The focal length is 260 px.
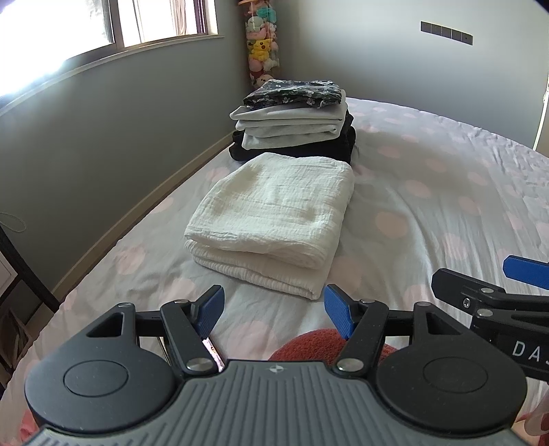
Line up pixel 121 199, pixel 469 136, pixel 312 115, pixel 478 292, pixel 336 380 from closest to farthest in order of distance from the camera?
1. pixel 336 380
2. pixel 478 292
3. pixel 312 115
4. pixel 469 136
5. pixel 121 199

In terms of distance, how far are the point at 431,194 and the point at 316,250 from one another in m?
0.390

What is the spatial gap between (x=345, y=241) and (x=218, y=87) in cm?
168.7

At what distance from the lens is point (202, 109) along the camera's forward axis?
5.153 ft

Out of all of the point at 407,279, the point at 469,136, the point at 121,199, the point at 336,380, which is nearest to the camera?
the point at 336,380

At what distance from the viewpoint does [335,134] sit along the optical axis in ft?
1.772

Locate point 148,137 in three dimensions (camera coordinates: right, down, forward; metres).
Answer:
(-0.716, -0.509, 1.240)

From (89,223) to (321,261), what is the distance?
1204 mm

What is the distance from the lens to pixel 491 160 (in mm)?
675

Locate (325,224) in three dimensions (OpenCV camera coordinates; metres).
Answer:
(0.074, -0.006, 0.379)

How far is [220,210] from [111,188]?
1.035 metres

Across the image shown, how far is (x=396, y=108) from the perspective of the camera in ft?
3.442

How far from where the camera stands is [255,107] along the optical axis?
57.3 cm

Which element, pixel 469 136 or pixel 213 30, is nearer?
pixel 469 136

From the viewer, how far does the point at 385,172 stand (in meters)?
0.606

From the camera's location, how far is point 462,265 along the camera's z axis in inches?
14.89

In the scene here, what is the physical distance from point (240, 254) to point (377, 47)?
1.975m

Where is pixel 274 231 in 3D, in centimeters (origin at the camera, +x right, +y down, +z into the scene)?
(-0.3, 0.3, 35.7)

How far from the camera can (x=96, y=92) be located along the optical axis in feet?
2.768

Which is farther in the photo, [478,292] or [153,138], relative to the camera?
[153,138]

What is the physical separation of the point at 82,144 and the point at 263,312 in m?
1.136

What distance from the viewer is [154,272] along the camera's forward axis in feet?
1.338
